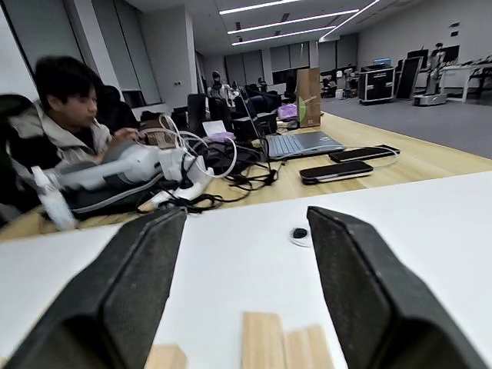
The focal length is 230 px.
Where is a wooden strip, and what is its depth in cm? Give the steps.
Position in the image: (264, 353)
Edge pixels: (242, 340), (283, 340)
Size in pixels = 283 - 242 = 41 px
True size: about 3.5 cm
Distance = focal length * true size / size in pixels = 230 * 3.5 / 41 = 19.6 cm
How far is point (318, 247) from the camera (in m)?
0.092
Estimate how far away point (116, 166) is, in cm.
60.3
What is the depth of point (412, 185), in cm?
43.9
